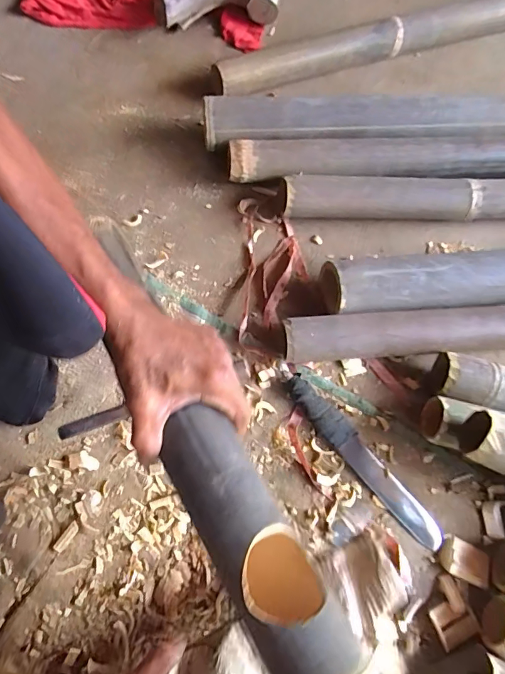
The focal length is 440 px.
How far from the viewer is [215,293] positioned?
62.2cm

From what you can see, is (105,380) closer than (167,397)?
No

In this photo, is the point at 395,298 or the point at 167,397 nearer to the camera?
the point at 167,397

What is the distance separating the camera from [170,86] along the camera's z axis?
2.425ft

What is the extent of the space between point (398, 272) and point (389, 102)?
0.27 m

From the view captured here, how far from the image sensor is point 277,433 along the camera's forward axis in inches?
22.01

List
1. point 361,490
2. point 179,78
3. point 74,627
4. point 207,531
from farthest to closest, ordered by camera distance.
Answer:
point 179,78 > point 361,490 > point 74,627 > point 207,531

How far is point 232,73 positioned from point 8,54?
384 mm

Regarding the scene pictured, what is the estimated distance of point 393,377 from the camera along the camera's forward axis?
0.60 meters

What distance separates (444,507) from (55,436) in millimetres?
479

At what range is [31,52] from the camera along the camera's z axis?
72.5 cm

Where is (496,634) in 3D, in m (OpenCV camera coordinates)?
(0.253, 0.309, 0.478)

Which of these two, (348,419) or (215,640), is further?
(348,419)

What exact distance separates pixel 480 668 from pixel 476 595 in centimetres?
7.1

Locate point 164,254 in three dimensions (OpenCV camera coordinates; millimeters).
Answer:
(-128, -118, 631)

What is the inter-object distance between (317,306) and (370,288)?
7.9 centimetres

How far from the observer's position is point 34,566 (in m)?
0.47

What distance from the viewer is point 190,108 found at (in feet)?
2.35

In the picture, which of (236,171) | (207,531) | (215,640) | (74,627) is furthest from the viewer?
(236,171)

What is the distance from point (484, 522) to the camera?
544mm

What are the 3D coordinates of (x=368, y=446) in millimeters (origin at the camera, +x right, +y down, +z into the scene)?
(143, 136, 560)

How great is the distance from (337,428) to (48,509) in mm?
353

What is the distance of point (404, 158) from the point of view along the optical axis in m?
0.66
